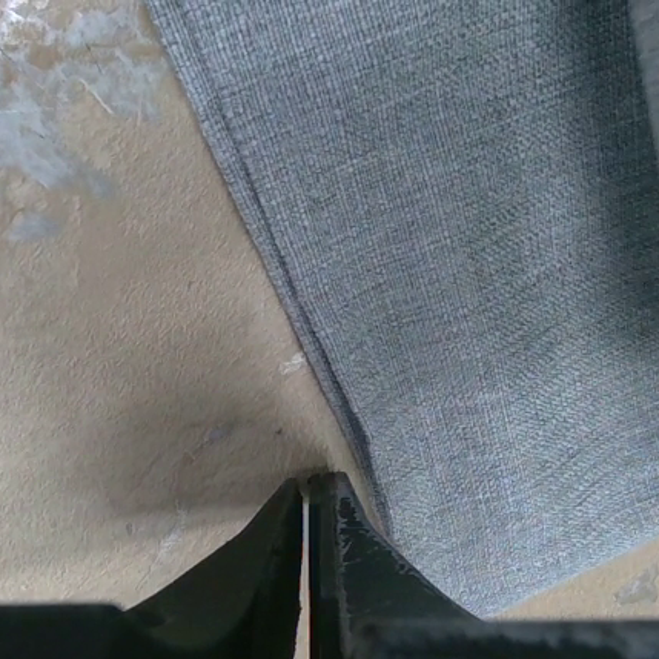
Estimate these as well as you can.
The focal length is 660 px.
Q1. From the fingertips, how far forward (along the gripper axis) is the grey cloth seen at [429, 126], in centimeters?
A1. 3.5 cm

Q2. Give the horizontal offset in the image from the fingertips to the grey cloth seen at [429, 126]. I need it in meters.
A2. right: 0.022 m

